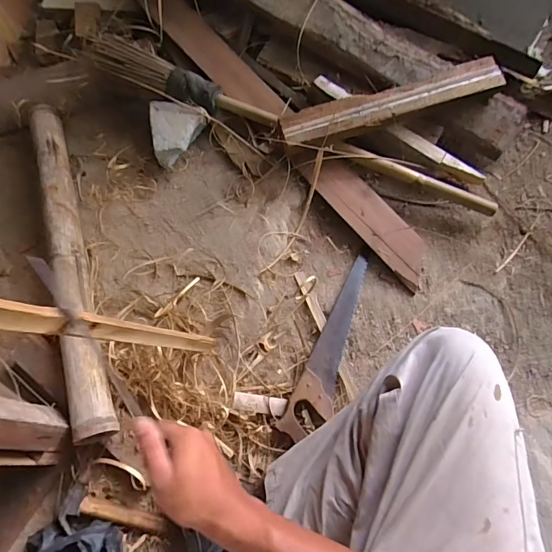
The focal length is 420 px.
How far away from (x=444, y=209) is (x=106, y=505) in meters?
0.806

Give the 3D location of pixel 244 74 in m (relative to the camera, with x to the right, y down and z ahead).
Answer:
(-0.068, -0.436, 0.915)

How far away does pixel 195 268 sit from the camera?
0.810 m

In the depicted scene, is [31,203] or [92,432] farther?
[31,203]

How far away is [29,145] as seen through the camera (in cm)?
92.7

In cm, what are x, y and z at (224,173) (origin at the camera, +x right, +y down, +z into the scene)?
(-10.8, -21.6, 89.0)

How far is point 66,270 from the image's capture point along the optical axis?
73.5 cm

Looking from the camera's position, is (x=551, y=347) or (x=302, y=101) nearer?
(x=551, y=347)

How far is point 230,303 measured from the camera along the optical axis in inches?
30.42

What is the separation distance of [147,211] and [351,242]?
420 millimetres

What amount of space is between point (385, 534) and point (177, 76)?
85.0cm

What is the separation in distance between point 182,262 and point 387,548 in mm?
575

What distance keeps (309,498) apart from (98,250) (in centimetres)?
59.6

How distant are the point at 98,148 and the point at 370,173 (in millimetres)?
598

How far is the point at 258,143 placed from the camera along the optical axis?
877 mm

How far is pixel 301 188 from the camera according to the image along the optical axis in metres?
0.861

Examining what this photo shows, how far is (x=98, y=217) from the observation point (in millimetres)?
868

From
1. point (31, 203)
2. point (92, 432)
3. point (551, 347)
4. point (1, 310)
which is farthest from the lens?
point (31, 203)

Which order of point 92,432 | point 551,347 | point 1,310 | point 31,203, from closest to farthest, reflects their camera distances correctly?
1. point 1,310
2. point 92,432
3. point 551,347
4. point 31,203

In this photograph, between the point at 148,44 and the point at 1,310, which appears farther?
the point at 148,44

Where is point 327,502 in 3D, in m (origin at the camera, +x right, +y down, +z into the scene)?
(0.064, 0.278, 0.517)

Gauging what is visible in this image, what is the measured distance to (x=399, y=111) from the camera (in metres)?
0.810

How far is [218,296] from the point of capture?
30.82 inches
